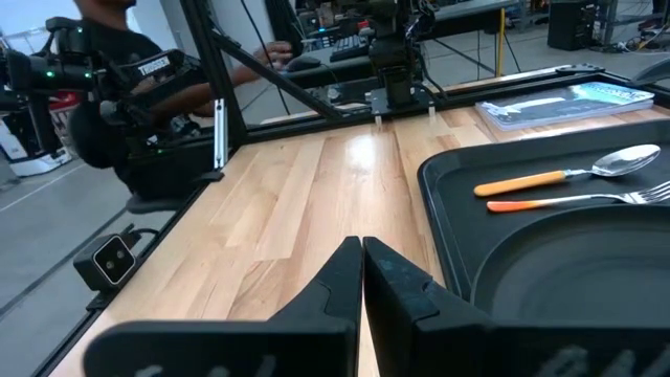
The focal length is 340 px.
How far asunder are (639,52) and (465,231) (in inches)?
166.45

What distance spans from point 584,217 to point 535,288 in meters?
0.081

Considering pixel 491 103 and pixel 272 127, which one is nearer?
pixel 491 103

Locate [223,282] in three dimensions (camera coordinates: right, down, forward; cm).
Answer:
(-11.5, 9.7, 35.8)

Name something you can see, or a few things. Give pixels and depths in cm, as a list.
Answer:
- tray [461, 209]: 38.0 cm

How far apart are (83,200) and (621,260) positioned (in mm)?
3749

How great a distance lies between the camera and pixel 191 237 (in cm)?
45.3

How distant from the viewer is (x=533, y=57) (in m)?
3.906

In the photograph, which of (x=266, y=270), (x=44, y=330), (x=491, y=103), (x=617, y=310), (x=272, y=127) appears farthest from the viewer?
(x=44, y=330)

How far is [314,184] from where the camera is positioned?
512 millimetres

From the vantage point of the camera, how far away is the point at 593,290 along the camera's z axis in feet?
0.818

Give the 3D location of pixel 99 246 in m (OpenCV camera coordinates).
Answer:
(-0.255, 0.061, 0.369)

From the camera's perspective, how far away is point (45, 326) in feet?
5.478

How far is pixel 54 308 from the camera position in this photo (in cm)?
178.3

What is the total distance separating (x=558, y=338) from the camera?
35 mm

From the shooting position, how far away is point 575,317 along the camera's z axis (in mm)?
234

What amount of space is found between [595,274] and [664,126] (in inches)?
11.27

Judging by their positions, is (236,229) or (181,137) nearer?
(236,229)
